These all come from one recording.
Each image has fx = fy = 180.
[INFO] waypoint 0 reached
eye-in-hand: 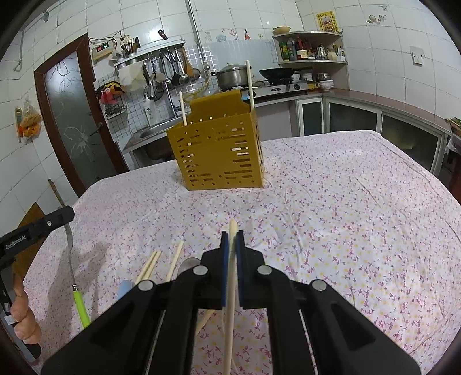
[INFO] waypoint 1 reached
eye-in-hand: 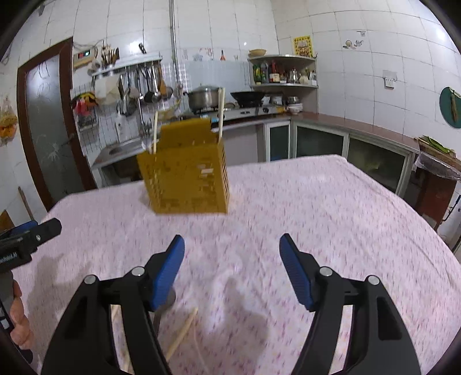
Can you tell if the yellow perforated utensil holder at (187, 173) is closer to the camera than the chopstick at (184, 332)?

Nope.

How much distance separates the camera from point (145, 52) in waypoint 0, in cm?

92.7 cm.

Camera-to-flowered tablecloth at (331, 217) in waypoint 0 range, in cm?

21.2 cm.

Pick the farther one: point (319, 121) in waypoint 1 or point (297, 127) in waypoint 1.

Point (297, 127) in waypoint 1.

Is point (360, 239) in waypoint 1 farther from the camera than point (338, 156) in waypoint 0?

Nope.

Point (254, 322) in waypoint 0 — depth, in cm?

13.1 cm.

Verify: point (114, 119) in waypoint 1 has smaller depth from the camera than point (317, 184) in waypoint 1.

Nope.

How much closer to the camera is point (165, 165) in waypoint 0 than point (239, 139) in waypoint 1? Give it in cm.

78.9 cm.

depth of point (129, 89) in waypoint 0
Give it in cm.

99.2 cm.

